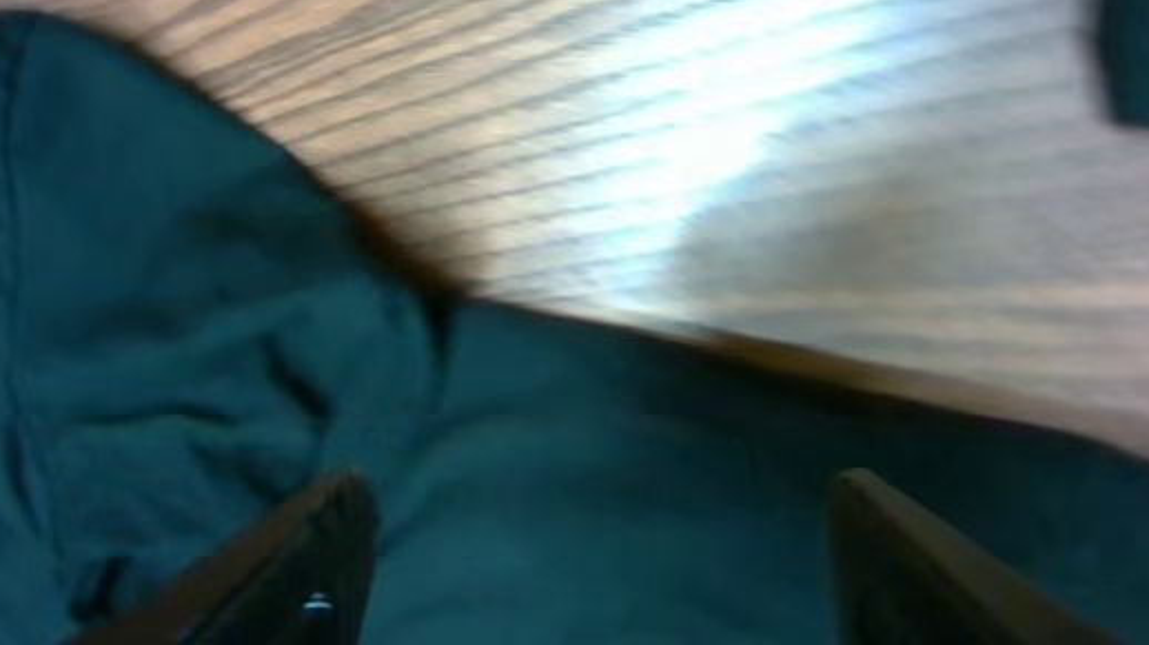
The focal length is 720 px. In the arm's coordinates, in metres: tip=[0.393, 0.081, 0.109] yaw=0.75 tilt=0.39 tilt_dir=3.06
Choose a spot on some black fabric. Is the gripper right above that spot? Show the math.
Black fabric: pixel (167, 349)
Spot straight below the gripper: (707, 307)
Error right in the picture ≈ -0.184 m
Error up in the picture ≈ -0.025 m
Picture right, in the arm's axes = (cos(yaw), sin(yaw)) = (cos(0.75), sin(0.75)) = (0.732, 0.682)
Picture up, in the arm's axes = (-sin(yaw), cos(yaw)) = (-0.682, 0.732)
Move = error right * picture right + error up * picture up = -0.184 * (0.732, 0.682) + (-0.025) * (-0.682, 0.732) = (-0.118, -0.144) m
Goal = tip + move = (0.393, 0.081) + (-0.118, -0.144) = (0.275, -0.063) m
Length of the move = sqrt((-0.118)^2 + (-0.144)^2) = 0.186 m
Lined up (within 0.02 m)? 0.186 >= 0.02, so no
